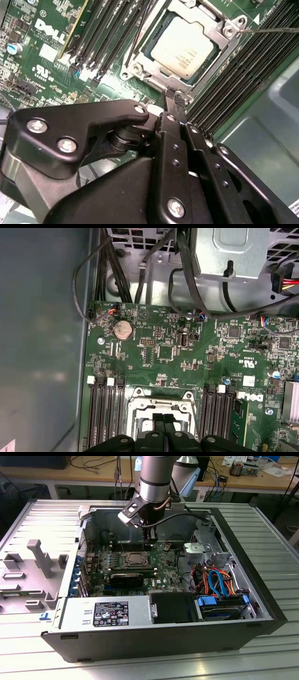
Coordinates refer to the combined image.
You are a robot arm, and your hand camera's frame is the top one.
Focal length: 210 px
[request] Let me know the depth of the cpu cover at pixel (209, 19). Use a full sentence.
[reply] The z-distance from the camera to the cpu cover at pixel (209, 19) is 6.7 in.
[request] Tell me how far into the scene the point at (207, 28) sits, measured from the camera. Use a full sentence.
[reply] The distance between the lens and the point at (207, 28) is 6.8 in.
[request] Which object, the point at (36, 191) or the point at (220, 170), has more distance to the camera? Use a full sentence.
[reply] Seen from the camera, of the point at (36, 191) and the point at (220, 170) the further one is the point at (220, 170).
[request] How much distance lies between the point at (254, 193) and the point at (207, 28), point to point? Use a full sentence.
[reply] The straight-line distance between the point at (254, 193) and the point at (207, 28) is 5.1 in.
